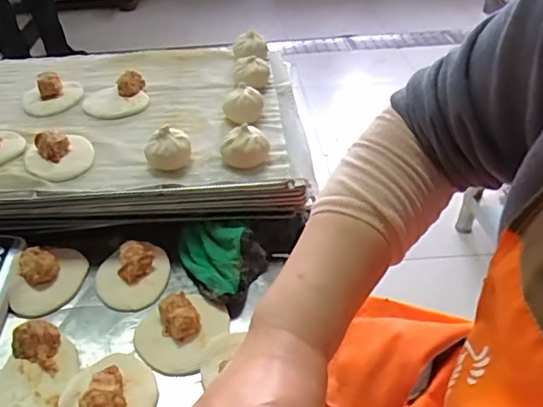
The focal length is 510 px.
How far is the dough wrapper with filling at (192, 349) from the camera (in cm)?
52.6
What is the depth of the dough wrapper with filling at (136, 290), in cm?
58.9
